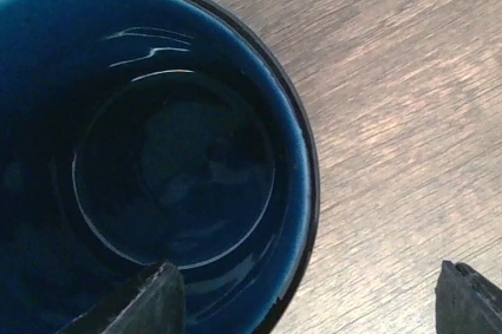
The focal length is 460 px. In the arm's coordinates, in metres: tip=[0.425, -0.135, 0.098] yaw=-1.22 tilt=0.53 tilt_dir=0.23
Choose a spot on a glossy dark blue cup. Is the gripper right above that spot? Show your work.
Glossy dark blue cup: pixel (118, 130)
Spot straight below the gripper: (311, 290)
Gap right in the picture ≈ -0.064 m
Gap up in the picture ≈ 0.038 m
Picture right, in the arm's axes = (cos(yaw), sin(yaw)) = (cos(-1.22), sin(-1.22)) = (0.344, -0.939)
Picture up, in the arm's axes = (-sin(yaw), cos(yaw)) = (0.939, 0.344)
Move = gap right * picture right + gap up * picture up = -0.064 * (0.344, -0.939) + 0.038 * (0.939, 0.344) = (0.014, 0.073) m
Target = tip + move = (0.425, -0.135) + (0.014, 0.073) = (0.439, -0.062) m
Distance to move = sqrt(0.014^2 + 0.073^2) = 0.074 m
Lined up (within 0.02 m)? 0.074 >= 0.02, so no
